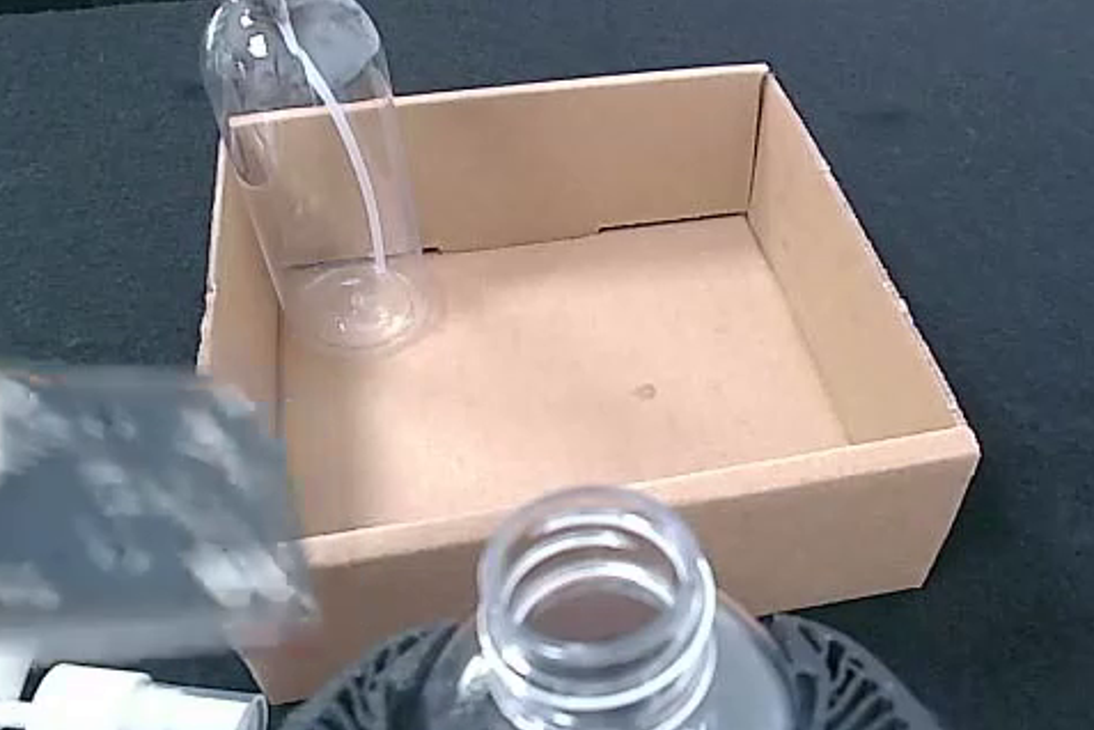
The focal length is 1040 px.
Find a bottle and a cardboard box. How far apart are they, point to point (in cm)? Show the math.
Bottle: pixel (290, 44), depth ≈ 22.5 cm
Cardboard box: pixel (677, 320), depth ≈ 28.4 cm
Difference across the image ≈ 10.0 cm
Depth difference = 28.4 − 22.5 = 5.9 cm
Straight-line distance = √(difference across the image² + depth difference²) = √(10.0² + 5.9²) = 11.6 cm
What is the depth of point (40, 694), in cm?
21.0
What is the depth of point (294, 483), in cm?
25.5
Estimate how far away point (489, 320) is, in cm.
28.5
